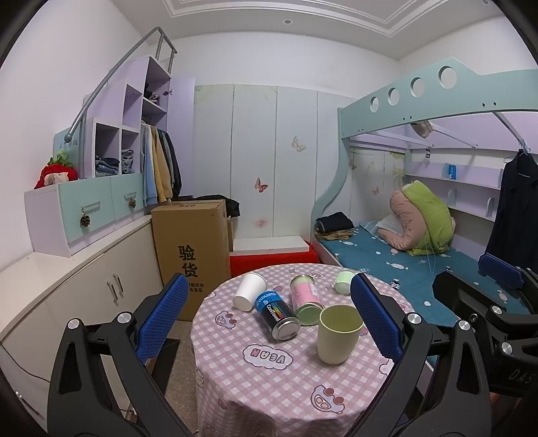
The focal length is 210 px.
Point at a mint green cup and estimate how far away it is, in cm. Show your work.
Location: (345, 282)
Endpoints: (339, 294), (348, 269)
Apparent size = √((348 - 339)² + (294 - 269)²) = 27 px
True size ≈ 7.3 cm
Distance = focal length × true size / apparent size = 210 × 7.3 / 27 = 56.8 cm
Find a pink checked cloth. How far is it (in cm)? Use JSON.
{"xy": [269, 387], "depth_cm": 26.1}
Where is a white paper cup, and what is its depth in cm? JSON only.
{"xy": [249, 291], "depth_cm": 48.4}
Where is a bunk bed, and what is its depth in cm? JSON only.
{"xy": [420, 260], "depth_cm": 124.3}
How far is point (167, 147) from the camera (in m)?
1.439
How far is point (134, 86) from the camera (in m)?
0.922
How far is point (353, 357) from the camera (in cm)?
31.1
